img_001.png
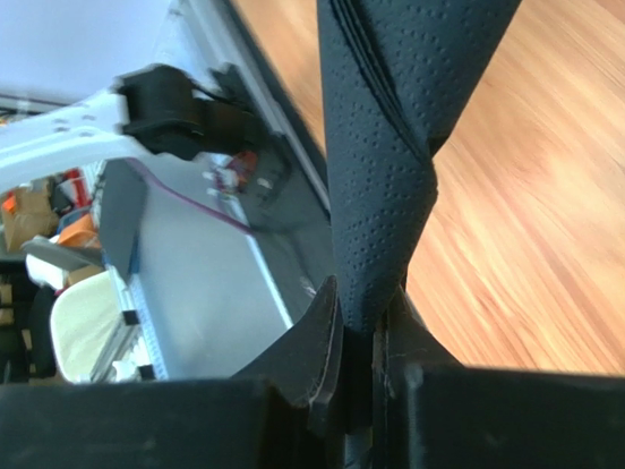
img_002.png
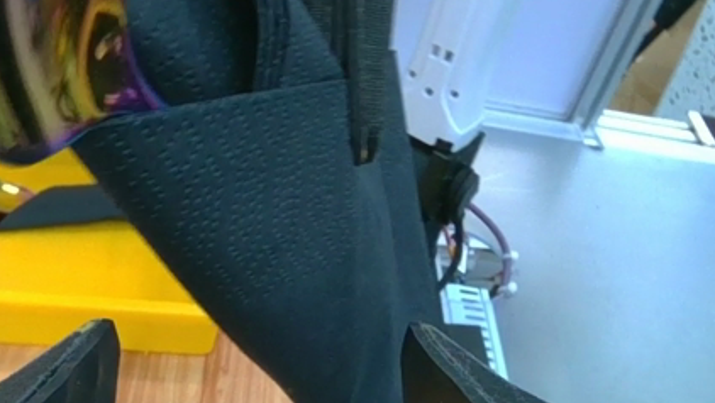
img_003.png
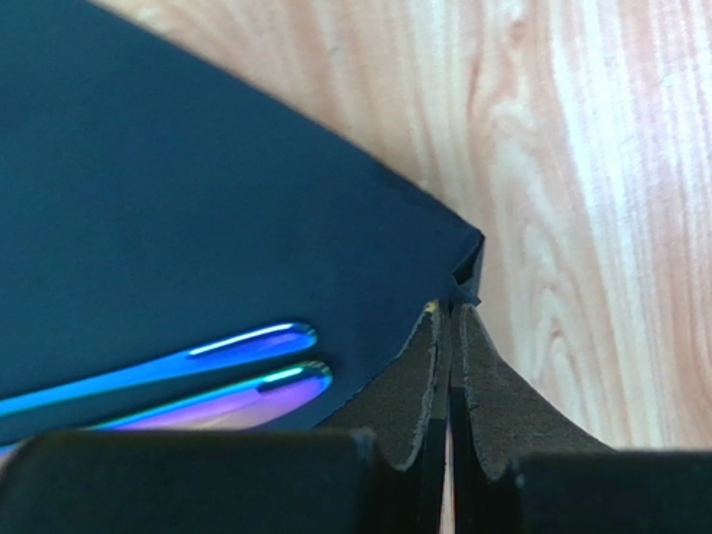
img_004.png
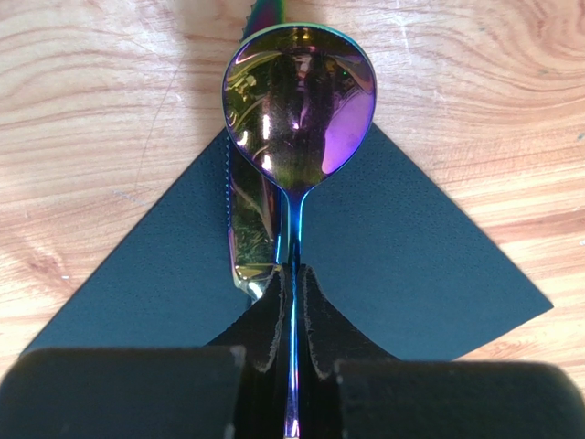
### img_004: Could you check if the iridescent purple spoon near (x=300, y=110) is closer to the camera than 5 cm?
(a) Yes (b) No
(b)

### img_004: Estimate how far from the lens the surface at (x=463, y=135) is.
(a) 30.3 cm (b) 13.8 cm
(b)

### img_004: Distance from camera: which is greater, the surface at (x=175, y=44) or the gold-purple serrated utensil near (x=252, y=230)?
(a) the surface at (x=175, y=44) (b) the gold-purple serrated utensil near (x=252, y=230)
(b)

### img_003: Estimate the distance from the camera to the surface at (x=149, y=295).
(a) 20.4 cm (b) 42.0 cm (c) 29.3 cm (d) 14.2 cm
(a)

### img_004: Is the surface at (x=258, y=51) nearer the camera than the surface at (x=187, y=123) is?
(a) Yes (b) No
(a)

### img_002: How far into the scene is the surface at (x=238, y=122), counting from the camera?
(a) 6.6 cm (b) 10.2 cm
(b)

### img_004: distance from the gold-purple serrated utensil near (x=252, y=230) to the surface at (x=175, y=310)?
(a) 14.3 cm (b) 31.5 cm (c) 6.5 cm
(c)

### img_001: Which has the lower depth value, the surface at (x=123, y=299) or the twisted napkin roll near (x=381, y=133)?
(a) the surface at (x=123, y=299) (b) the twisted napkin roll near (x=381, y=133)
(b)

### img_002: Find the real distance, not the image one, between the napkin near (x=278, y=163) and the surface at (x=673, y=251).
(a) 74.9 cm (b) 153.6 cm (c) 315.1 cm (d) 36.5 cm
(a)

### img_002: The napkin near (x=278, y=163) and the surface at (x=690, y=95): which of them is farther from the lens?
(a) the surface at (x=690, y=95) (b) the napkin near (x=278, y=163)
(a)

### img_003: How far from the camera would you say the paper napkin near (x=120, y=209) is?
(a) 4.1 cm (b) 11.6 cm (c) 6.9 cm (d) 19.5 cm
(d)

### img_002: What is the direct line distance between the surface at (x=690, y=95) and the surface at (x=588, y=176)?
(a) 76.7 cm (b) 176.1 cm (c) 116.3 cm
(b)

